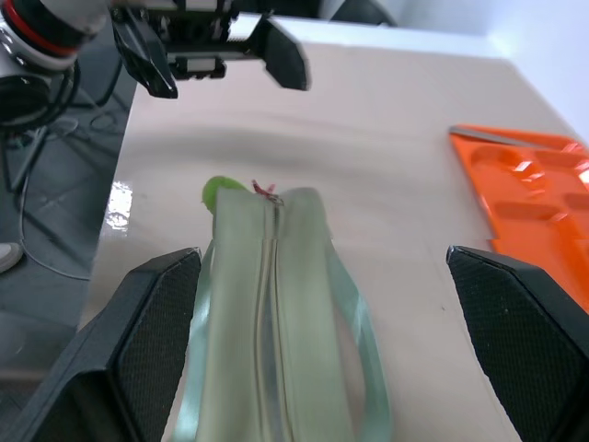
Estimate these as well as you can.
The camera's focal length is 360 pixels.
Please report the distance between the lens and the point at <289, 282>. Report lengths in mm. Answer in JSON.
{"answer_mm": 245}
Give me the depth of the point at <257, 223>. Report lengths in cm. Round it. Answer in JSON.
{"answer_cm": 26}
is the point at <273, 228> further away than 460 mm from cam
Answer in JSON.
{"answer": false}
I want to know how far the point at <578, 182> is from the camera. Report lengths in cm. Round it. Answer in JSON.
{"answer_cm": 53}
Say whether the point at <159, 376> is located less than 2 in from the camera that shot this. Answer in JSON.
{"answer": false}
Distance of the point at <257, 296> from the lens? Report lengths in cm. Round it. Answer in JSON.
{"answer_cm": 24}
